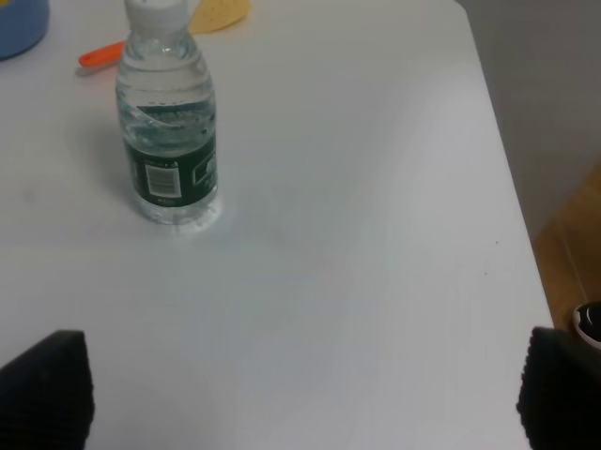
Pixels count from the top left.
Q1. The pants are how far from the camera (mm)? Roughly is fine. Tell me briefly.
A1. I can't see the pants here.

Q2. At which pixel can you see the bottle, and how far away, in mm?
A2. column 169, row 141, 348 mm

Q3. From the camera, how far is the spot at column 94, row 386 (mm)? Roughly is fine. Tell me briefly.
A3. Close to 349 mm.

Q4. dist the spot at column 485, row 345 to the spot at column 154, row 403 (mm)? Roughly is fine. Tell me briefly.
A4. About 224 mm.

